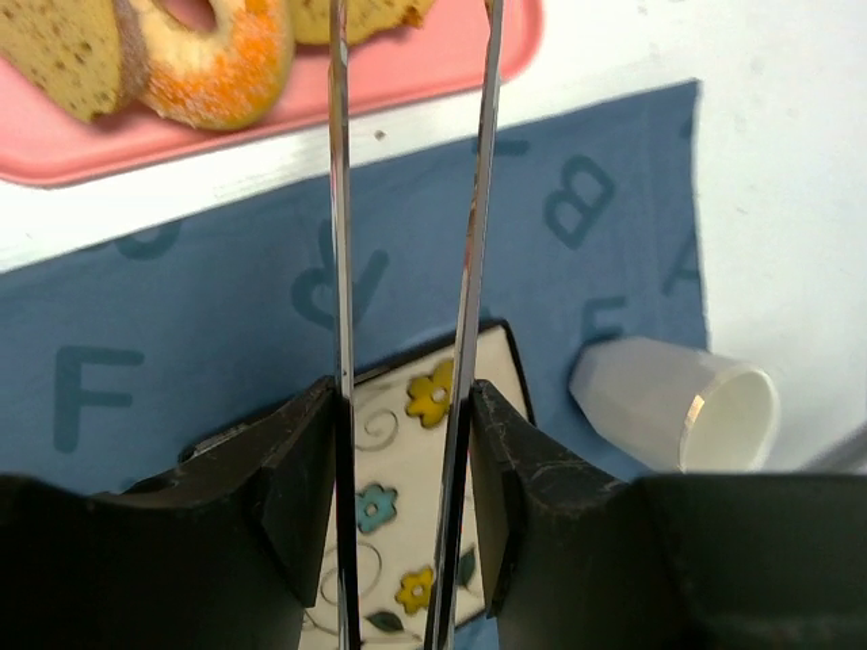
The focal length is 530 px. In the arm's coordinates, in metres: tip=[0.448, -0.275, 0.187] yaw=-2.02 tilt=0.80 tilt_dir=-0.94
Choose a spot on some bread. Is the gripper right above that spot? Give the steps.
Bread: pixel (79, 48)
Where the gripper would land: (286, 306)
Error right in the picture ≈ -0.081 m
Error up in the picture ≈ 0.110 m
Picture right, in the arm's axes = (cos(yaw), sin(yaw)) = (cos(-2.02), sin(-2.02)) = (-0.434, -0.901)
Picture up, in the arm's axes = (-sin(yaw), cos(yaw)) = (0.901, -0.434)
Move = error right * picture right + error up * picture up = -0.081 * (-0.434, -0.901) + 0.110 * (0.901, -0.434) = (0.134, 0.025) m
Target = tip + move = (0.448, -0.275) + (0.134, 0.025) = (0.582, -0.250) m
Distance to move = sqrt(0.134^2 + 0.025^2) = 0.136 m
Lined up (within 0.02 m)? 0.136 >= 0.02, so no
